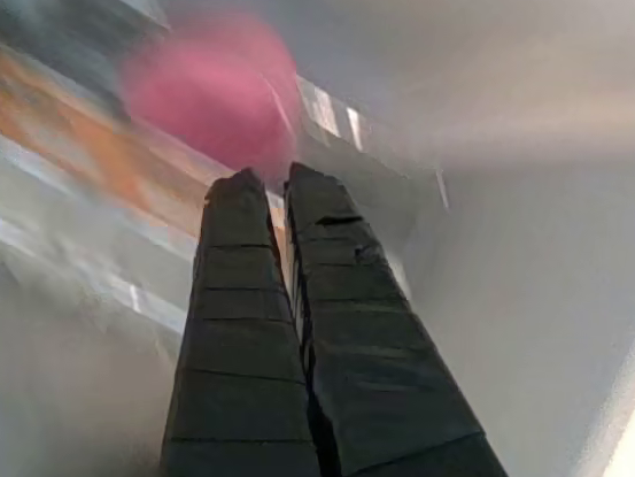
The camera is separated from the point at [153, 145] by 51.1 centimeters.
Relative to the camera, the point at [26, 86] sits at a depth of 47.9 centimeters.
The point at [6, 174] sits 50.6 centimeters from the camera.
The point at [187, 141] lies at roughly 52.7 centimeters from the camera.
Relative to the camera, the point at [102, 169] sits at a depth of 49.9 centimeters.
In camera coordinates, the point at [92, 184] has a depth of 50.3 centimeters.
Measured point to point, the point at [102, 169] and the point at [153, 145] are 3.9 centimeters apart.
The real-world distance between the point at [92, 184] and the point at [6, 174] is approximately 6.4 centimeters.
